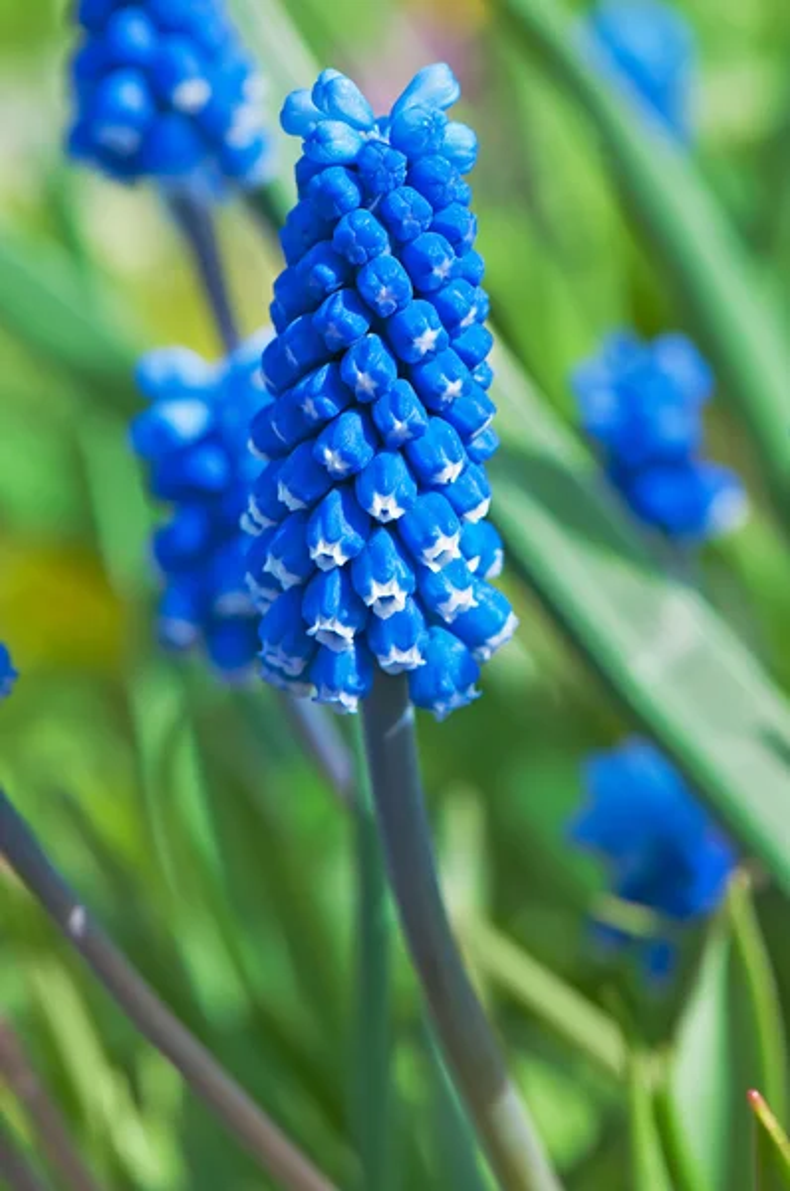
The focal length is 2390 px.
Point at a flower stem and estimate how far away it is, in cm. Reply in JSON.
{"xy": [207, 261], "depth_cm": 25.4}
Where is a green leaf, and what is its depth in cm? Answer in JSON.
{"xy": [703, 1066], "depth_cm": 21.7}
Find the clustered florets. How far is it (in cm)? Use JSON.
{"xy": [380, 411], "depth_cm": 17.1}
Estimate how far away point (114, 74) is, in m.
0.246
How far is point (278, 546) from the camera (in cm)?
17.6
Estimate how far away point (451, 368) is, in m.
0.171
